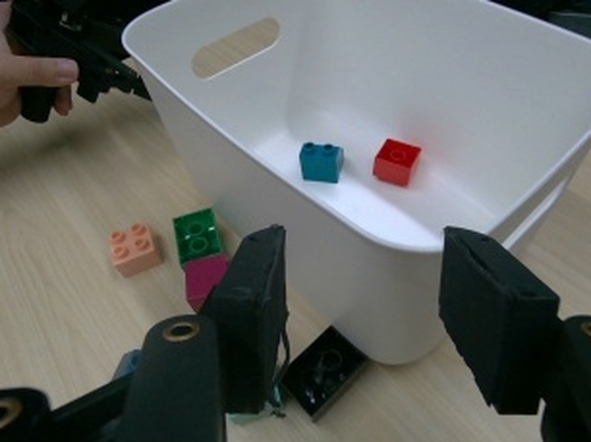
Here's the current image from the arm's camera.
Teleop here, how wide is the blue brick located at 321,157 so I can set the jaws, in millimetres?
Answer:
36 millimetres
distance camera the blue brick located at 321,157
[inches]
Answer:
13.7 inches
